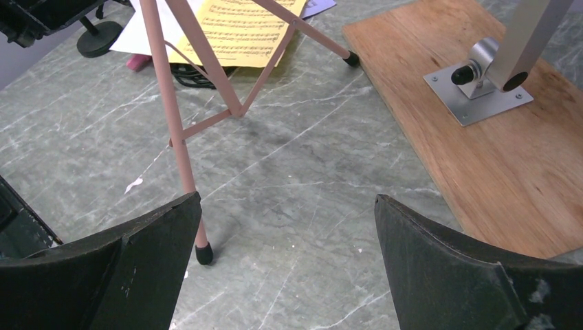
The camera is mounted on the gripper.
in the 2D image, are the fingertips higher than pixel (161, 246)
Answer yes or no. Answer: Yes.
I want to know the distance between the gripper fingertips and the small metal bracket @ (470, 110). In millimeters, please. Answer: The small metal bracket @ (470, 110) is 345 millimeters away.
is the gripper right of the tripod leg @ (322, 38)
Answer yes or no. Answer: no
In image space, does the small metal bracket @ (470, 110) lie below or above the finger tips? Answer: The small metal bracket @ (470, 110) appears above the finger tips in the frame.
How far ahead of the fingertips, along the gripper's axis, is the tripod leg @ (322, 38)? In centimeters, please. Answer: 34.2 centimeters from the fingertips.
